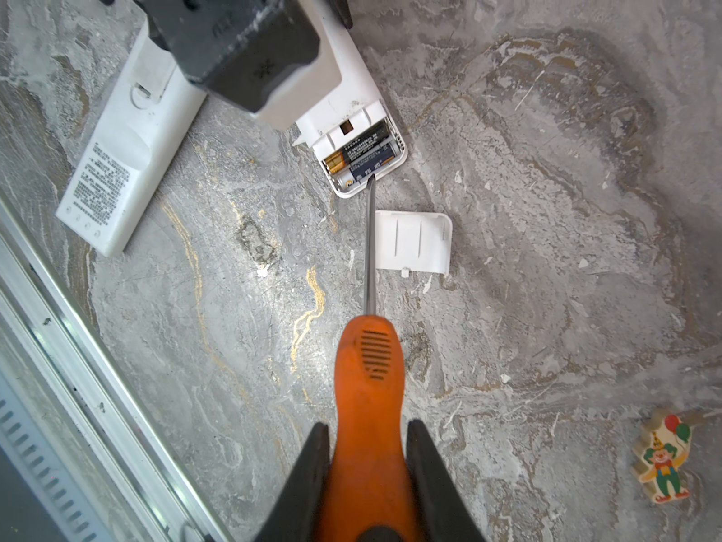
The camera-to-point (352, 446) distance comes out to 7.5 centimeters.
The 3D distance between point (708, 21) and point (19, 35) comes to 45.1 centimeters.
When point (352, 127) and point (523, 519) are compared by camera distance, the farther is point (523, 519).
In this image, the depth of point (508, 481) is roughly 21.7 centimeters.
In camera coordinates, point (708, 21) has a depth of 16.9 centimeters.
